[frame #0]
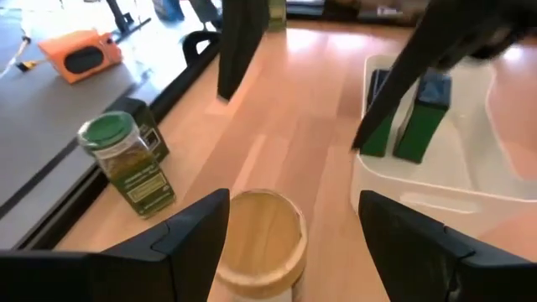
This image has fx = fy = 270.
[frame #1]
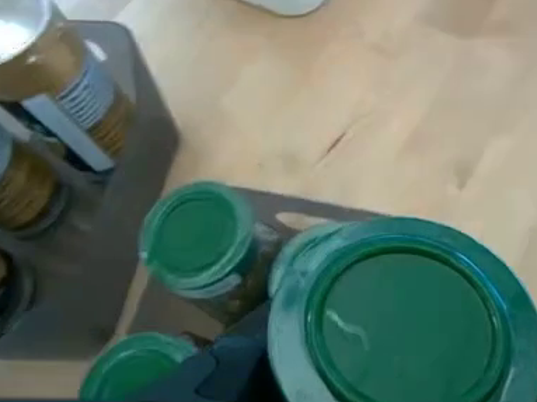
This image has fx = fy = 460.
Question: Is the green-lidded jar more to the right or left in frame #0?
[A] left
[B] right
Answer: [A]

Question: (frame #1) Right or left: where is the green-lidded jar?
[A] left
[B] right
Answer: [B]

